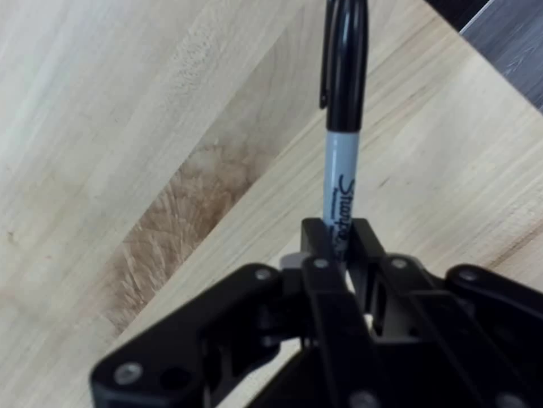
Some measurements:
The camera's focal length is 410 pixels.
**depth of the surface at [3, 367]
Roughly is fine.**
About 14 in.

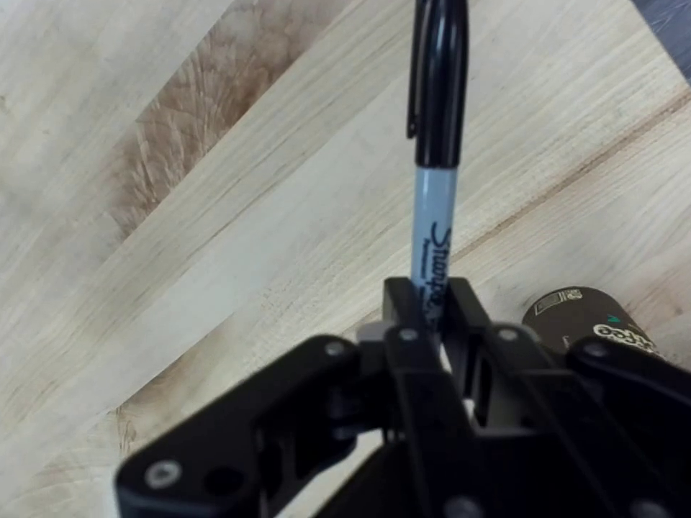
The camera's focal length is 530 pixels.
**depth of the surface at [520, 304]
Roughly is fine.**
About 13 in.

